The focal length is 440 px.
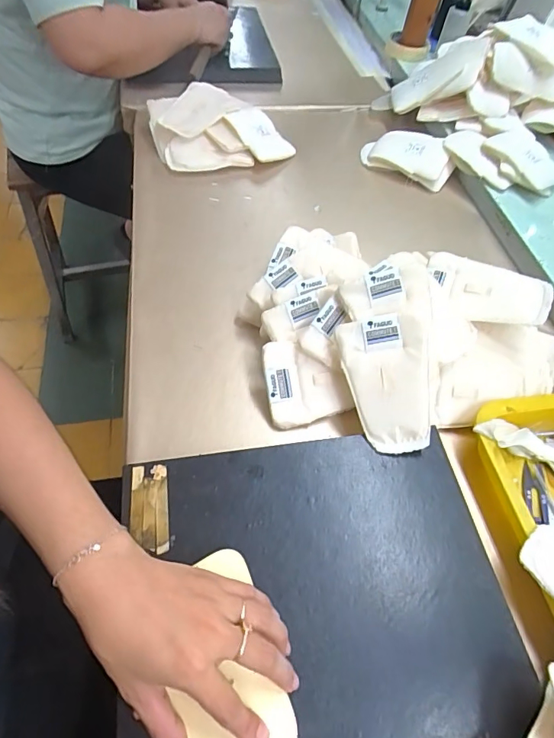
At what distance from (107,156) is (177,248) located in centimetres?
44.0

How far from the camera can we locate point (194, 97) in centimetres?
72.3

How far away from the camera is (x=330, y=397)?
18.10 inches

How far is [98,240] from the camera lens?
1439 mm

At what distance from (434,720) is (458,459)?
228 millimetres

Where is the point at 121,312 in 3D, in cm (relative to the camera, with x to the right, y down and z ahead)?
(-51.3, -18.8, 146.4)

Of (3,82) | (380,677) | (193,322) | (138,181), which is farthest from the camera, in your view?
(3,82)

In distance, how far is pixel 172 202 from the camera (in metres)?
0.656

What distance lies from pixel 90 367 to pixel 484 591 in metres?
1.247

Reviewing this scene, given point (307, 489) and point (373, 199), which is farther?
point (373, 199)

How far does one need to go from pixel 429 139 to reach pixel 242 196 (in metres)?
0.322

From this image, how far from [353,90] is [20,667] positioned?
1.017m

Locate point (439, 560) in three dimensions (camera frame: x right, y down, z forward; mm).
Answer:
(138, 163, 376)

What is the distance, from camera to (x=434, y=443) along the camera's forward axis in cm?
44.0

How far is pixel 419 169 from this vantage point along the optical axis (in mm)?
716

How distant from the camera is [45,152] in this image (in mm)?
866

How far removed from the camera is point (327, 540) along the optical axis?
380 mm

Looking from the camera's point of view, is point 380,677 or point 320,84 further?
point 320,84

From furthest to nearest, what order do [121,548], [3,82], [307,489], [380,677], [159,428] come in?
[3,82] > [159,428] > [307,489] > [380,677] > [121,548]

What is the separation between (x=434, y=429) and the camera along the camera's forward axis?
0.447 metres

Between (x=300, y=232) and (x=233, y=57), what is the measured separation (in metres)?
0.648

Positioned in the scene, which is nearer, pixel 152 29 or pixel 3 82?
pixel 152 29

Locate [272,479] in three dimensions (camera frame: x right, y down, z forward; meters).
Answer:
(-0.005, 0.101, 0.406)
